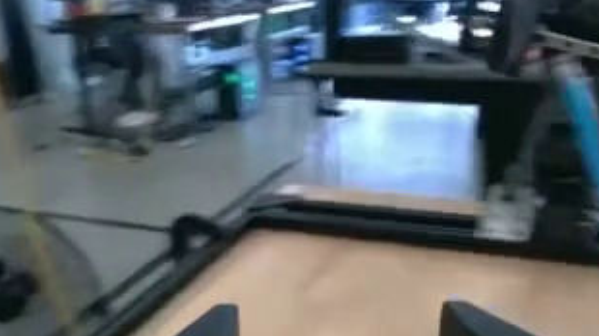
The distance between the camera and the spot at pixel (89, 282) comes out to 1.68 metres.
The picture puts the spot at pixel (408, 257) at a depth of 0.71 metres.
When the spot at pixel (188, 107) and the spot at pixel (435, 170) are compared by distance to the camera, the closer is the spot at pixel (435, 170).
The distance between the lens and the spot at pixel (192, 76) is 5.09 metres.
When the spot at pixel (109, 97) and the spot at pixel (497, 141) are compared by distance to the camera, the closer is the spot at pixel (497, 141).
